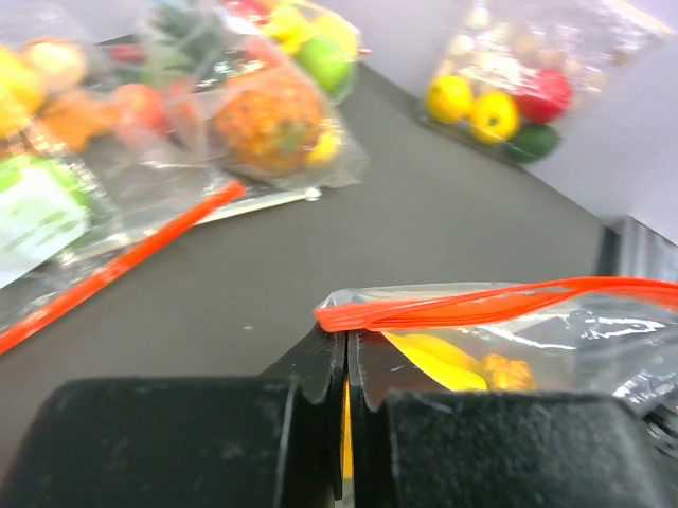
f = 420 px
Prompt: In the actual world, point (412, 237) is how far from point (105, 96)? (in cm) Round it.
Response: 35cm

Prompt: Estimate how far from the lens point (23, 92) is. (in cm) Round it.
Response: 34cm

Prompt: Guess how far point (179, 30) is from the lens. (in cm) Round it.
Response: 39cm

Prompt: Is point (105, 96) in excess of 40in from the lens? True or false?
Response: False

